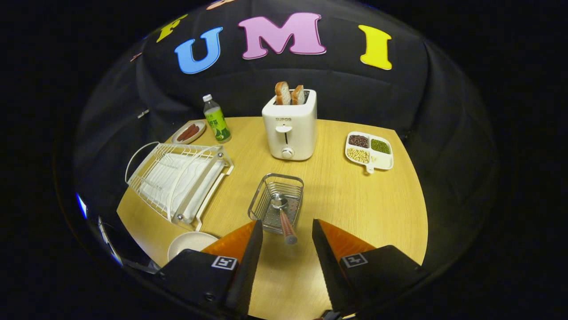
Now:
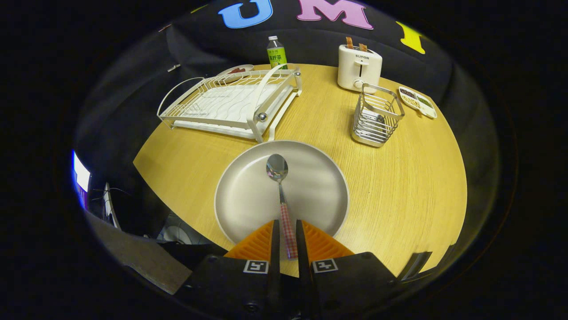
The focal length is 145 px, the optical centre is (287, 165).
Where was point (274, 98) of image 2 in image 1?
[194, 191]
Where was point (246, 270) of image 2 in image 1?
on the gripper
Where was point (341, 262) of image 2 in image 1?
on the gripper
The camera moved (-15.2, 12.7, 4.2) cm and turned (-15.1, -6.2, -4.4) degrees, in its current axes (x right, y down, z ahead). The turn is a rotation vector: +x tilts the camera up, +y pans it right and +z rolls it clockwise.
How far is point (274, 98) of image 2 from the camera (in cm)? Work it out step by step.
In image 1: (194, 191)
Lens distortion: too large to triangulate
Estimated depth ~ 25.3 cm
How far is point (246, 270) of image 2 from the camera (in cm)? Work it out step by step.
In image 1: it moves with the camera, so can't triangulate
Estimated depth ~ 5.5 cm
